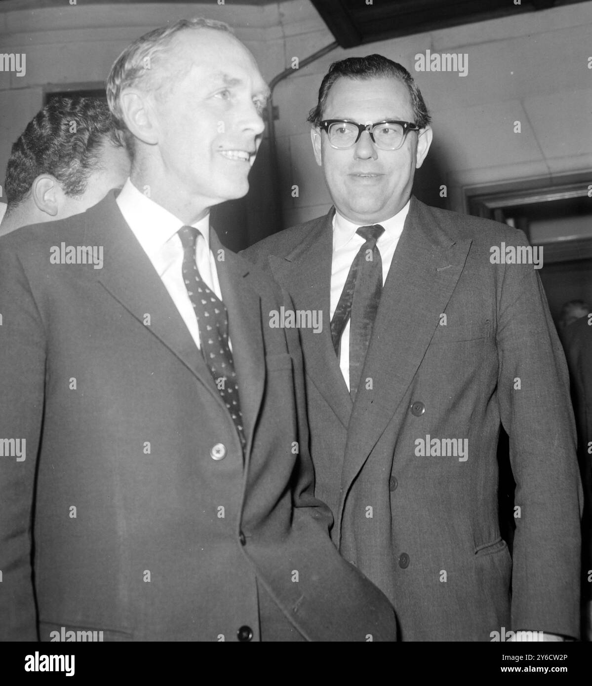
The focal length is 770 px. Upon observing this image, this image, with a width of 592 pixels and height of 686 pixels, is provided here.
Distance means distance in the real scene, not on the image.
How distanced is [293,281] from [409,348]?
0.28 metres

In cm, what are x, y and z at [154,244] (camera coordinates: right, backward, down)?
(-20, -109, -14)

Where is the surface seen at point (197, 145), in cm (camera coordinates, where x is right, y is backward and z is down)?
(-14, -111, -29)

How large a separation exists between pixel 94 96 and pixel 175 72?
1.79 meters

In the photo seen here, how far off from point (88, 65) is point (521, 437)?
7.07ft

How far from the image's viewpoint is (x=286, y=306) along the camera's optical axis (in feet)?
4.34

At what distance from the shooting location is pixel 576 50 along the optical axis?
2.97 meters

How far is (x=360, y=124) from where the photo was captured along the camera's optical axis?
1.46 metres

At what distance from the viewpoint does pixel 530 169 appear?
3.03 m

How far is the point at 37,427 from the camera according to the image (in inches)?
37.7

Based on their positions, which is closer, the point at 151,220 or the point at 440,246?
the point at 151,220

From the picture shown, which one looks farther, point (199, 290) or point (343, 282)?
point (343, 282)

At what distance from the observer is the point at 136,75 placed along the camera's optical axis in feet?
3.74

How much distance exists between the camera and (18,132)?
8.64 ft

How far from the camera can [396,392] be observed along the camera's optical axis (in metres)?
1.30

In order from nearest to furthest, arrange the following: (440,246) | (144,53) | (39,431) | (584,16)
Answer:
1. (39,431)
2. (144,53)
3. (440,246)
4. (584,16)

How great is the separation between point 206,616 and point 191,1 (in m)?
2.42

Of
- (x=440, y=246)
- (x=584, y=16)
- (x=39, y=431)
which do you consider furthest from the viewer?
(x=584, y=16)

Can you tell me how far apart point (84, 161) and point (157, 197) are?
2.03 ft

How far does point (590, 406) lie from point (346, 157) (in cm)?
136

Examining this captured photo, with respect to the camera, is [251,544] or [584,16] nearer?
[251,544]

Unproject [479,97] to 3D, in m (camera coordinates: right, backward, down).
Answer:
(0.73, -3.05, -0.97)

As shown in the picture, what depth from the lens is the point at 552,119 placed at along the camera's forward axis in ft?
9.82
